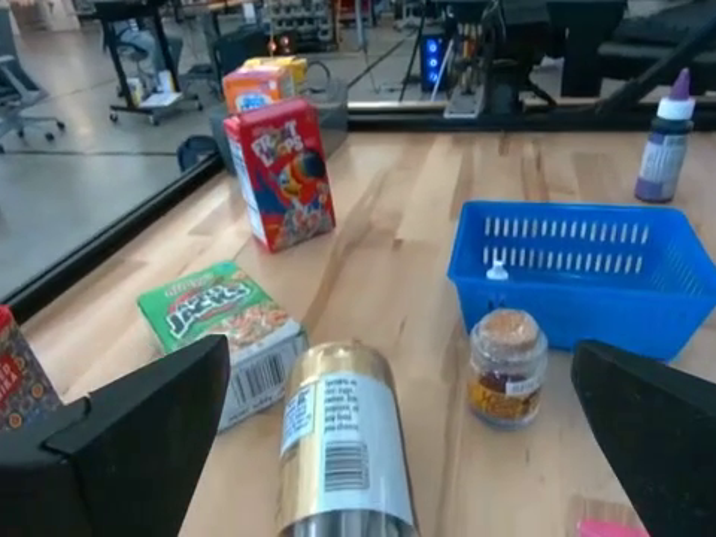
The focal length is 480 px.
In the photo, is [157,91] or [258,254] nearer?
[258,254]

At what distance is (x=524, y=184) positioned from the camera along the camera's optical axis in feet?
1.994

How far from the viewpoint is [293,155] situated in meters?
0.487

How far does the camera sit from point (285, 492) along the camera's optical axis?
0.218 meters

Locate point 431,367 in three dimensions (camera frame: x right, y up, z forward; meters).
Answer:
(0.055, -0.074, 0.360)

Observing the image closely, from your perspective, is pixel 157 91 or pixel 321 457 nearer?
pixel 321 457

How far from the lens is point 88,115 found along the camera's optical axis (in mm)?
4117

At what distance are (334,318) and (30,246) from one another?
2699 mm

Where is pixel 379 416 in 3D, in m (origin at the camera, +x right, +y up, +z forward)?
(0.011, -0.076, 0.246)

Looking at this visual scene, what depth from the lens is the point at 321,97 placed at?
0.757 m

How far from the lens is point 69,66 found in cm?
443.6

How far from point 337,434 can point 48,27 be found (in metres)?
5.443

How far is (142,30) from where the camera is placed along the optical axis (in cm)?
373.5

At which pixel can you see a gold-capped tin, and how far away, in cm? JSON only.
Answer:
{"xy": [336, 437], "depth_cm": 23.0}

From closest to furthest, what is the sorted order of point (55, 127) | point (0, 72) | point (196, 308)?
point (196, 308) < point (0, 72) < point (55, 127)

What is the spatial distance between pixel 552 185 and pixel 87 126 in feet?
14.156

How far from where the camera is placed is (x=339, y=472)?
0.214 m

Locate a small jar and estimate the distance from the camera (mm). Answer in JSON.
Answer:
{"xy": [507, 366], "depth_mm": 283}

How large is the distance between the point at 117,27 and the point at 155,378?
4456 millimetres
